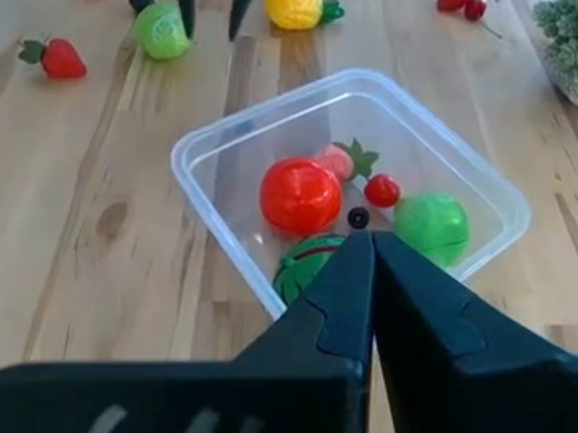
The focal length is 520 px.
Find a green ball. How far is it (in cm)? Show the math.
Pixel: (430, 224)
Opposite edges: (402, 200), (465, 246)
Size in pixels = √((465 - 402)² + (246 - 200)²) = 78 px
Physical size ≈ 4.7 cm
Depth = focal length × physical size / size in pixels = 520 × 4.7 / 78 = 31.3 cm
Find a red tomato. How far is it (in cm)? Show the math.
Pixel: (302, 192)
Opposite edges: (261, 196), (340, 196)
Size in pixels = 340 - 261 = 79 px
Physical size ≈ 5.3 cm
Depth = focal length × physical size / size in pixels = 520 × 5.3 / 79 = 34.9 cm
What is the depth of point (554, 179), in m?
0.432
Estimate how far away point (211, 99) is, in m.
0.445
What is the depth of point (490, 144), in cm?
45.1
